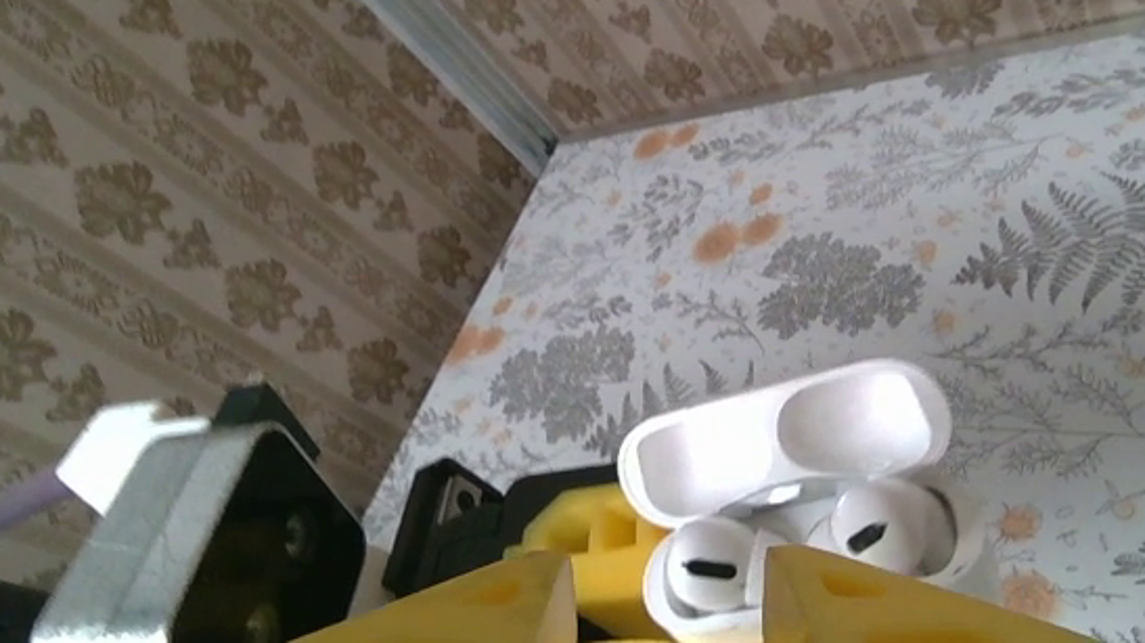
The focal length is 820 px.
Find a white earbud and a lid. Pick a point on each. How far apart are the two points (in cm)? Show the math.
White earbud: pixel (716, 556), depth ≈ 13.6 cm
Lid: pixel (865, 419), depth ≈ 14.0 cm
Gap across the image ≈ 3.4 cm
Depth gap = 14.0 - 13.6 = 0.4 cm
Total distance = √(gap across the image² + depth gap²) = √(3.4² + 0.4²) = 3.4 cm
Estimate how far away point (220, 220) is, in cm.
70.6
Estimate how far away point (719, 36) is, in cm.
74.8
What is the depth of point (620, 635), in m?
0.159
